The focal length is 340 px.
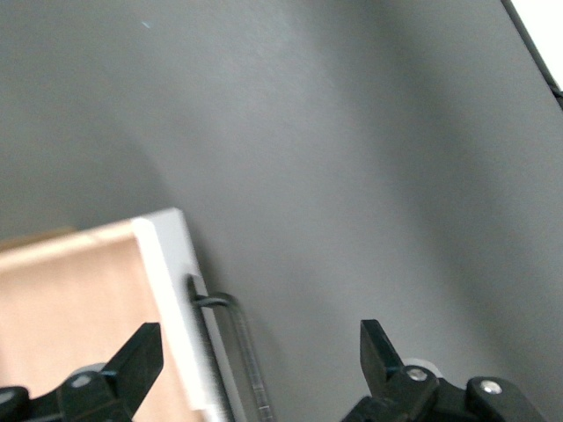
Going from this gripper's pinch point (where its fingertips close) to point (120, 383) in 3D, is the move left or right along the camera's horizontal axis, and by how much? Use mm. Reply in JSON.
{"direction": "left", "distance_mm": 45}

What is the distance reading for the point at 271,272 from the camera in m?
0.418

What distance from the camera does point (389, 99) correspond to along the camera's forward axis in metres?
0.393

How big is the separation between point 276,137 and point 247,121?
0.039 meters

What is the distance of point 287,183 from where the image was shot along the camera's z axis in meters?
0.405

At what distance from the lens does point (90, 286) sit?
0.297m

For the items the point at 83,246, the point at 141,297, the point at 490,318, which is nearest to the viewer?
the point at 83,246

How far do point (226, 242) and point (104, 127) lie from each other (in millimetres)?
199

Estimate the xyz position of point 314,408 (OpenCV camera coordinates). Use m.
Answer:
(0.039, 0.250, 0.436)

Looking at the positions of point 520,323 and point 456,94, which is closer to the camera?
point 456,94

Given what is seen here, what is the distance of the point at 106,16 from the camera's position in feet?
1.271

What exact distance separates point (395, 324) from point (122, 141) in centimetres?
40.0

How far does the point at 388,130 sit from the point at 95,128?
346 millimetres

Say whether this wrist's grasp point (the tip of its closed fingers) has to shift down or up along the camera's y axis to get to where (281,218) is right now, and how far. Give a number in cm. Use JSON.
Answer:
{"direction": "up", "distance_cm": 5.8}

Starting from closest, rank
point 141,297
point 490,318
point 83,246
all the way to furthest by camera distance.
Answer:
point 83,246 → point 141,297 → point 490,318

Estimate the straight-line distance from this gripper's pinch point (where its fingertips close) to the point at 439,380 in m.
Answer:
0.084

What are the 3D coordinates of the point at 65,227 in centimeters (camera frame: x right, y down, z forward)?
(-26.7, 1.5, 41.2)

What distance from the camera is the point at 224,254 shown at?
41.6 cm

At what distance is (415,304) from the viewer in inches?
16.49

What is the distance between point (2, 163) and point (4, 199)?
4.4 centimetres

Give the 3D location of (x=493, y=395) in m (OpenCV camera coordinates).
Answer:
(0.057, 0.050, 0.093)

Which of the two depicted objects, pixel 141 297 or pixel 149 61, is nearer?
pixel 141 297

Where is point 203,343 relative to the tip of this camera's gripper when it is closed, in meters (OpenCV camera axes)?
(-0.054, 0.040, 0.106)

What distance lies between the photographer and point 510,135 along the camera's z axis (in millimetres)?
395

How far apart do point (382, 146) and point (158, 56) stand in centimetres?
28.0

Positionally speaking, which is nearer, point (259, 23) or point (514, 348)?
point (259, 23)

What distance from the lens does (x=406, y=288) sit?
41.7cm
